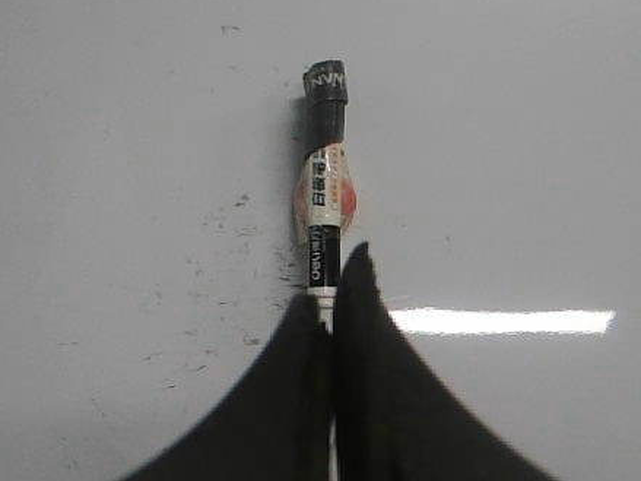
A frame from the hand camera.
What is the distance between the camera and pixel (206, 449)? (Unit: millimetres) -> 76 millimetres
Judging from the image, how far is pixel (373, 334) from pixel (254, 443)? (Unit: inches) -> 1.2 inches
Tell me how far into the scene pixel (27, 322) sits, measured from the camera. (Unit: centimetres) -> 34.3 centimetres
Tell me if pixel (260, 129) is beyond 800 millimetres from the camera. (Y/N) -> N
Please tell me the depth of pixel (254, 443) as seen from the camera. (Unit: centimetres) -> 7.7 centimetres
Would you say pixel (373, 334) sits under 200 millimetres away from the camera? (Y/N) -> Y
